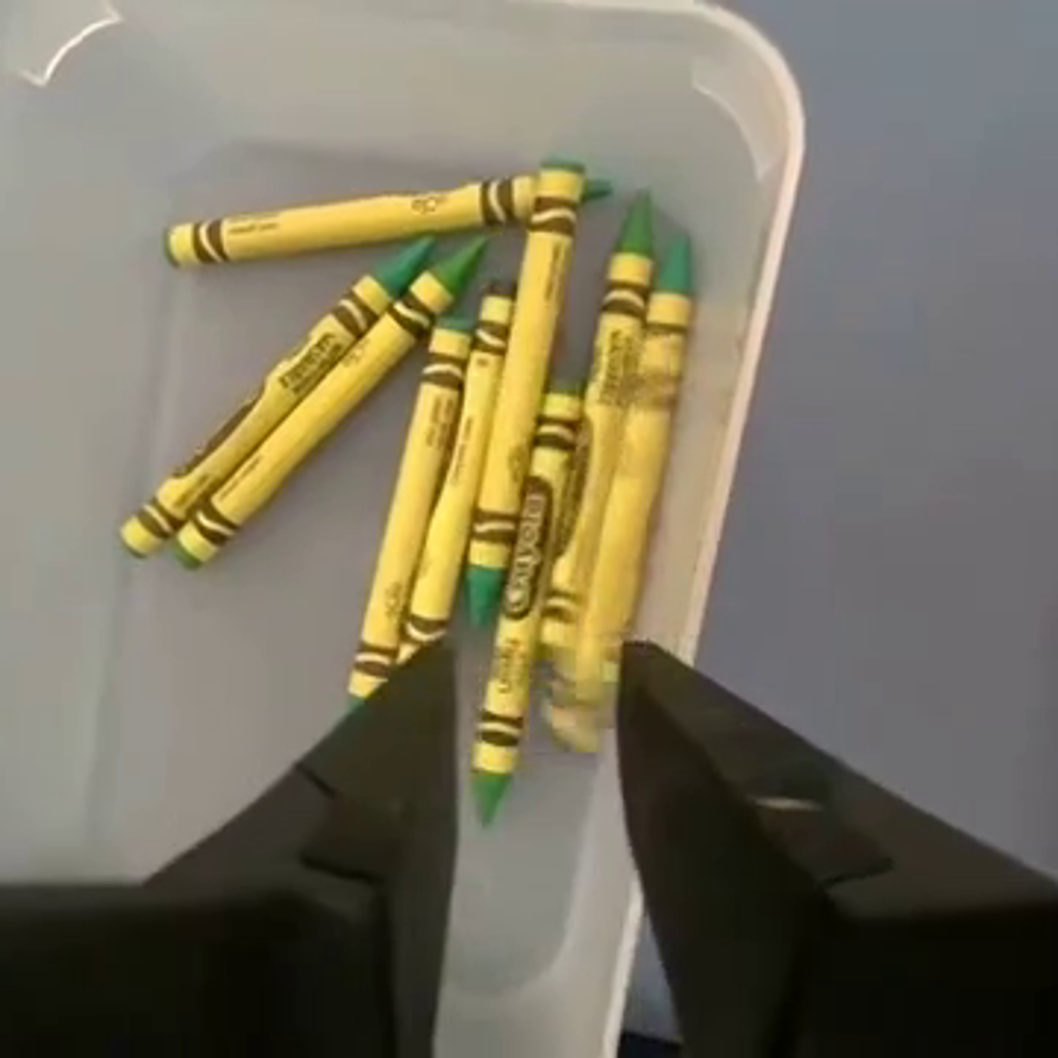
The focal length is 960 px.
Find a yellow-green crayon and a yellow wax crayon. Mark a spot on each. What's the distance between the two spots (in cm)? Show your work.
Yellow-green crayon: pixel (351, 380), depth ~ 19.2 cm
Yellow wax crayon: pixel (442, 556), depth ~ 19.1 cm
Difference across the image ~ 4.0 cm
Depth difference = 19.2 - 19.1 = 0.1 cm
Straight-line distance = sqrt(difference across the image**2 + depth difference**2) = sqrt(4.0**2 + 0.1**2) = 4.0 cm
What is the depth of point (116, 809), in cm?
21.7
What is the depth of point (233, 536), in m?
0.21
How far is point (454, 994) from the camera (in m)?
0.21
